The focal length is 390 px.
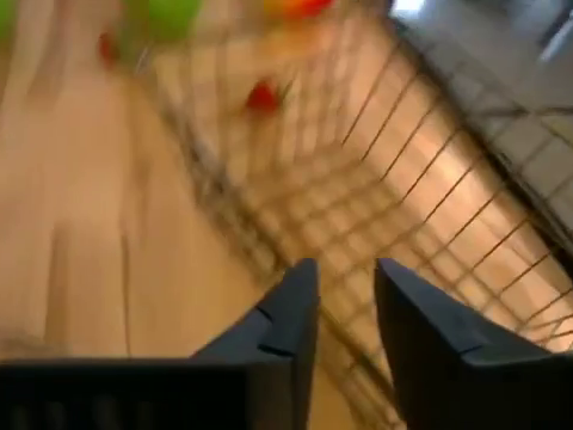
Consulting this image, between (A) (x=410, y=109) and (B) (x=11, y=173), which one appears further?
(A) (x=410, y=109)

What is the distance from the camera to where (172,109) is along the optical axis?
357 mm

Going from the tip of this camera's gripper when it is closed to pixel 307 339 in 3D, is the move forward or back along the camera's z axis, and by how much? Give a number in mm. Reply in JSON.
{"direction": "back", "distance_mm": 31}

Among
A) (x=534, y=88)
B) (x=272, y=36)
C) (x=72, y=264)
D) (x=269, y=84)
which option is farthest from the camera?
(x=534, y=88)

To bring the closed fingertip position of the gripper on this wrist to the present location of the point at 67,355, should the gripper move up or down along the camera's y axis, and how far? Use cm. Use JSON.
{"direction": "down", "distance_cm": 6.1}

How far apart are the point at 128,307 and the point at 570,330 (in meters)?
0.326

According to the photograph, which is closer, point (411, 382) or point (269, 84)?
point (411, 382)

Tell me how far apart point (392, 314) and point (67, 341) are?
8.50 inches

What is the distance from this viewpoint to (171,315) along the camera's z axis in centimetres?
25.2

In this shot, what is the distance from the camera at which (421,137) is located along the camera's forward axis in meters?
0.396

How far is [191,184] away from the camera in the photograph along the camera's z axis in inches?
12.34

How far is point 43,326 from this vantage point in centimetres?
23.7

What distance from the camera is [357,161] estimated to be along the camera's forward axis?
0.359 m

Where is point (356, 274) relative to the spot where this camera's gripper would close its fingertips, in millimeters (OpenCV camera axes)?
(33, 26, 183)

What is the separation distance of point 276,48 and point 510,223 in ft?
1.011

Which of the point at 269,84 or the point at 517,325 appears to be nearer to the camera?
the point at 517,325

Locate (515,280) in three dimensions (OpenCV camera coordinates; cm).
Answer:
(18.7, 5.3, 30.5)

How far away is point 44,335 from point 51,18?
324mm

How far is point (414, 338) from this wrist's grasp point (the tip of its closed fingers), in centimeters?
3.6

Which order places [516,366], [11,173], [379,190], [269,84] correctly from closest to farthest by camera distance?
1. [516,366]
2. [11,173]
3. [379,190]
4. [269,84]

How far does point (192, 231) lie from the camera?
0.290m

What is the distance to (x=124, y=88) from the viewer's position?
1.186ft

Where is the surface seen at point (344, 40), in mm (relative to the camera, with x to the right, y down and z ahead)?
(72, -217, 478)

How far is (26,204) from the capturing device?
281 mm

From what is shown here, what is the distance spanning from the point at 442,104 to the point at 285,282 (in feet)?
1.366

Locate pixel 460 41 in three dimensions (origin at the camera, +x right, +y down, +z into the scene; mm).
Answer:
(1058, -1058, 2282)

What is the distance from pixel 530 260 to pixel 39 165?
40.1cm
